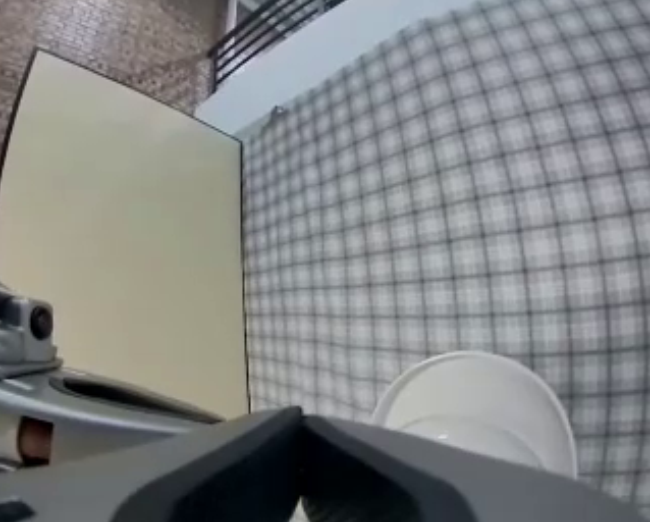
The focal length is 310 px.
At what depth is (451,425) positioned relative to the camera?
1.383 feet

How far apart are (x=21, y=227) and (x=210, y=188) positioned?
684mm

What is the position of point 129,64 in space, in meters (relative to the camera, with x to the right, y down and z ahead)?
(-1.639, -1.708, 2.050)

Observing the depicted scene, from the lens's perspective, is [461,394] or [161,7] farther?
[161,7]

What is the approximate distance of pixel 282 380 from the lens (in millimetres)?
1043

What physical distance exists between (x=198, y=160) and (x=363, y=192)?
0.678 metres

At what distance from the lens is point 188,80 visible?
259.4 centimetres

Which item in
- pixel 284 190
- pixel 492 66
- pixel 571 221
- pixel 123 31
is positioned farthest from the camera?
pixel 123 31

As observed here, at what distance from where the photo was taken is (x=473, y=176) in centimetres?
64.5

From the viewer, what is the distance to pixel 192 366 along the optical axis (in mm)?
985

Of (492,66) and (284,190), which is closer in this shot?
(492,66)

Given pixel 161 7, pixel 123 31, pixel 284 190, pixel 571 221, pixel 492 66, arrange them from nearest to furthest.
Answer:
pixel 571 221 < pixel 492 66 < pixel 284 190 < pixel 123 31 < pixel 161 7

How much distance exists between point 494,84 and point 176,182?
3.327 ft

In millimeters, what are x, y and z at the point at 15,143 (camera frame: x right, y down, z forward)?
(-817, -320, 553)

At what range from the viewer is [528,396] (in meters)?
0.394

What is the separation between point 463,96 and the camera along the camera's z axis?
661 mm

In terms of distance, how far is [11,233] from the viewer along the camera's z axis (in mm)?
549

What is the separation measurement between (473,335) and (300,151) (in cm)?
79.5

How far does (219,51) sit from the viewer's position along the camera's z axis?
9.399 feet

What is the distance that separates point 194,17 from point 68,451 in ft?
13.174

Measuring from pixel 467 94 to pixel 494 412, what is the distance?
67.0 cm

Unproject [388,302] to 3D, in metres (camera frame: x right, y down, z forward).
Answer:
(0.161, 0.105, 0.771)
